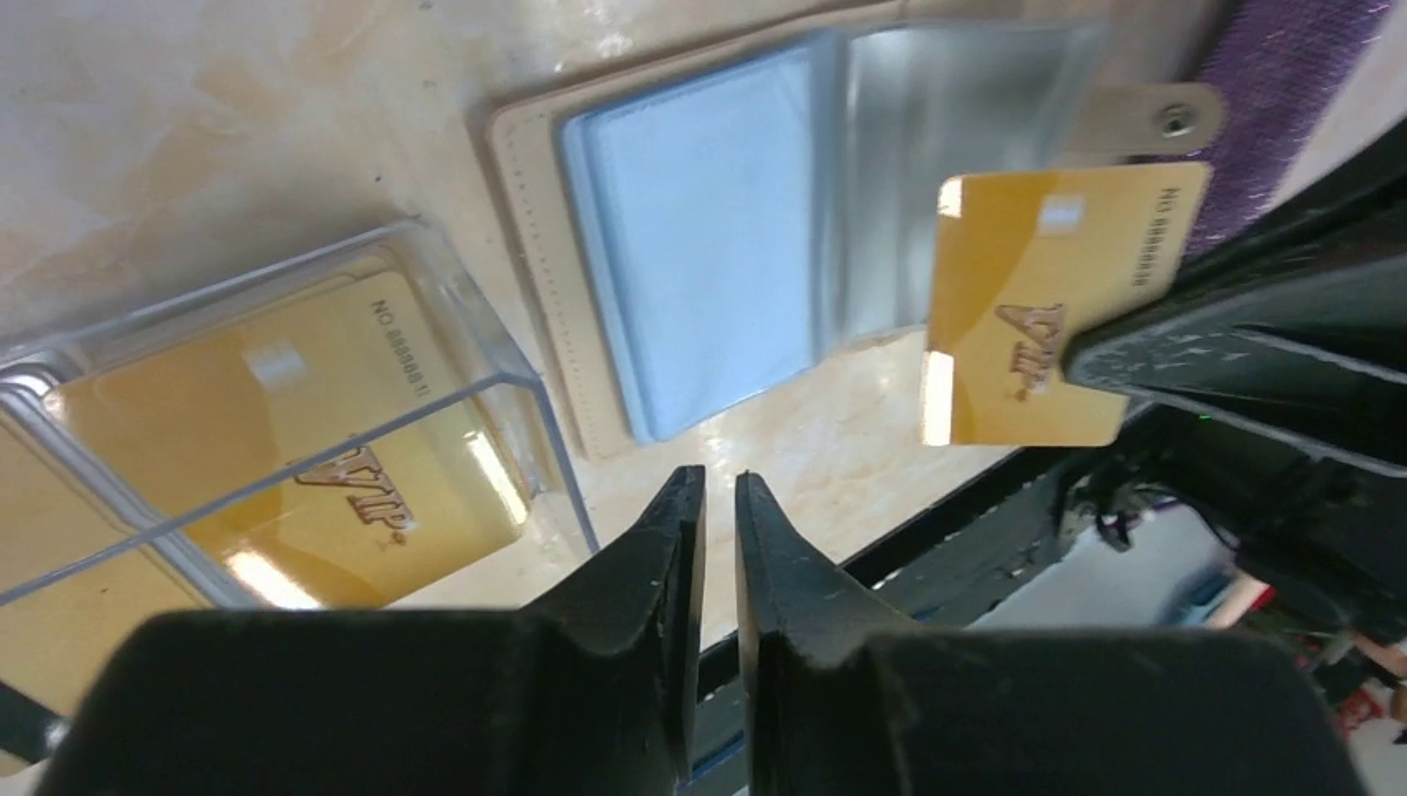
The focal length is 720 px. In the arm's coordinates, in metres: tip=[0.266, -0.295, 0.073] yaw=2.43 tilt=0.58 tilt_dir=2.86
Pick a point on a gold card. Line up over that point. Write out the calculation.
Gold card: at (1062, 241)
Going straight down, the gripper lands at: (613, 369)
Error right in the image ≈ 0.088 m
Error up in the image ≈ 0.037 m
Image right, in the arm's axes = (cos(yaw), sin(yaw)) = (cos(2.43), sin(2.43)) = (-0.757, 0.653)
Image up, in the arm's axes = (-sin(yaw), cos(yaw)) = (-0.653, -0.757)
Move = error right * image right + error up * image up = 0.088 * (-0.757, 0.653) + 0.037 * (-0.653, -0.757) = (-0.091, 0.029) m
Goal = tip + move = (0.266, -0.295) + (-0.091, 0.029) = (0.175, -0.266) m
Distance to move = sqrt((-0.091)^2 + 0.029^2) = 0.096 m
Lined up before moving (within 0.02 m)? 0.096 >= 0.02, so no
